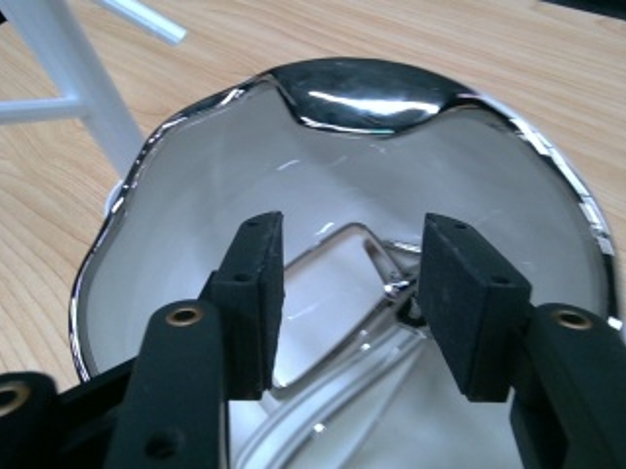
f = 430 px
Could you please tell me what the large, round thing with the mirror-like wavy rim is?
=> A shiny bowl-like container
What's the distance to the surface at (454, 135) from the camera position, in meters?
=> 0.109 metres.
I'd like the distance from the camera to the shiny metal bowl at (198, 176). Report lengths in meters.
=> 0.139 metres.
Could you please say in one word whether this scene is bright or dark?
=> Bright
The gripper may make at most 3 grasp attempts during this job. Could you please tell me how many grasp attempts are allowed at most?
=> At most 3 grasp attempts are allowed.
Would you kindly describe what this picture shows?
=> Two black gripper fingers are positioned over a shiny, round container holding a few pale items, on a light wood-grain surface.
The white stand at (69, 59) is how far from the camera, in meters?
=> 0.153 metres.
